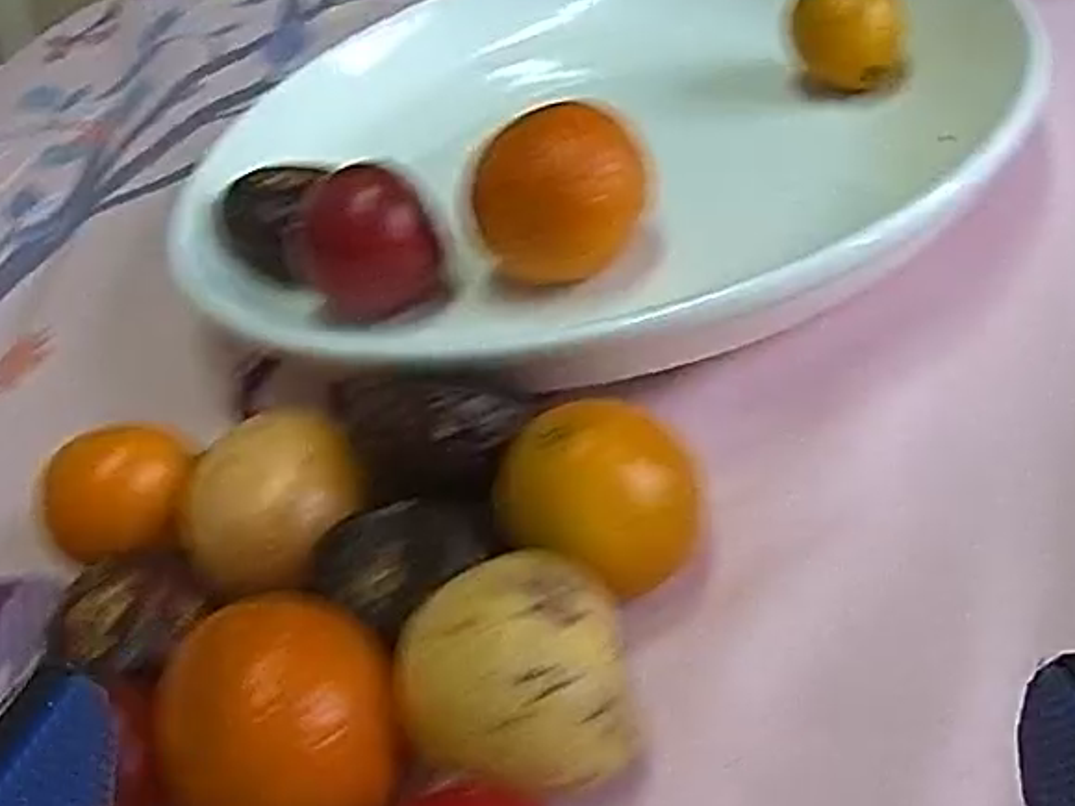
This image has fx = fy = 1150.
the beige fruit near 506,654 width (real) = 0.04 m.
the white oval plate near 796,195 camera distance = 0.31 m.
